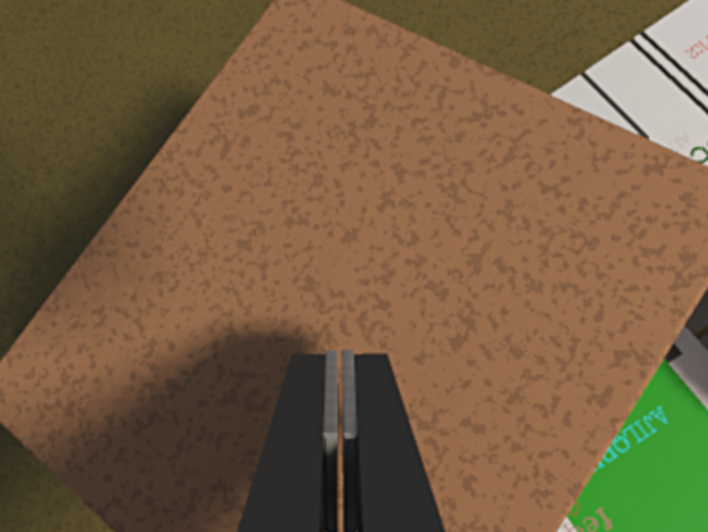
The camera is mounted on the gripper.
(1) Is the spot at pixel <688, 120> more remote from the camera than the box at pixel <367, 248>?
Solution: yes
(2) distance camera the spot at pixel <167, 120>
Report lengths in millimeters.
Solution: 260 mm
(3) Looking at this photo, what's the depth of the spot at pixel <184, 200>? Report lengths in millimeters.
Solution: 132 mm
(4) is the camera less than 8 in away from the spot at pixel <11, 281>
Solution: no
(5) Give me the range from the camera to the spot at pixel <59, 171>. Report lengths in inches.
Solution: 10.3 in
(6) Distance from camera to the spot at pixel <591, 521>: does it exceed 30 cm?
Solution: no
